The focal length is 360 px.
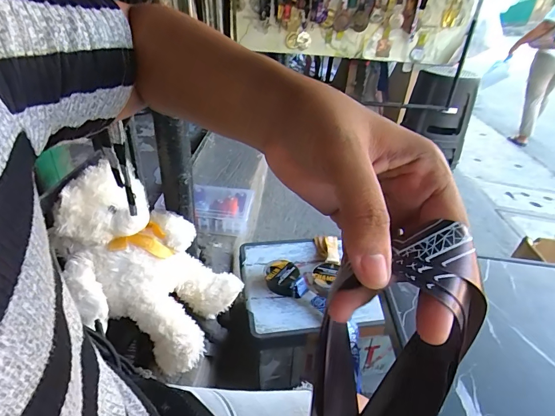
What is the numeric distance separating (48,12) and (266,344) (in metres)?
0.584

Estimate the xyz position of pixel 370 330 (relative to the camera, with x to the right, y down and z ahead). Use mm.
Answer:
(177, 233, 690)

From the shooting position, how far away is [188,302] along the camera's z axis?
0.639 m

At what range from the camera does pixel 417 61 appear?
1.550 metres

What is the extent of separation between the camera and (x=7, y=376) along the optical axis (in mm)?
135

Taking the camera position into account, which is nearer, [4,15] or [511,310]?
[4,15]

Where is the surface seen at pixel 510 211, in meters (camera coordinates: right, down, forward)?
(1.361, 0.024, 2.117)

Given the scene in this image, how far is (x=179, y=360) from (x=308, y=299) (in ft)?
0.930

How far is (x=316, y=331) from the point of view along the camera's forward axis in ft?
2.230

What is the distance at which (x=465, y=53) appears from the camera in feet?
5.027

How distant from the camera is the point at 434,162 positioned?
0.533 ft

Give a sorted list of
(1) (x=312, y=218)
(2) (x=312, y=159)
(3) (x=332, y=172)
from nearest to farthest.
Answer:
1. (3) (x=332, y=172)
2. (2) (x=312, y=159)
3. (1) (x=312, y=218)

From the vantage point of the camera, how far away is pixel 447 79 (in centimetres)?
168.0

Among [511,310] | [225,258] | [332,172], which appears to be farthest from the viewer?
[225,258]

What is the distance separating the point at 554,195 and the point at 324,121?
2724mm

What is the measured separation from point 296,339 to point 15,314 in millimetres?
572

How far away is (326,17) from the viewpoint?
1.560 metres

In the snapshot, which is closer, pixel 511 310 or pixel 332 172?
pixel 332 172

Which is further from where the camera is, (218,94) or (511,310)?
(511,310)

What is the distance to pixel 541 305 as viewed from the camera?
34.9cm

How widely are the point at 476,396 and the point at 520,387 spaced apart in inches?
1.62

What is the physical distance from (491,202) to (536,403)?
220.9cm

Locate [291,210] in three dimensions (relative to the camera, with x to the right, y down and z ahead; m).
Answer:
(0.052, 0.009, 1.377)
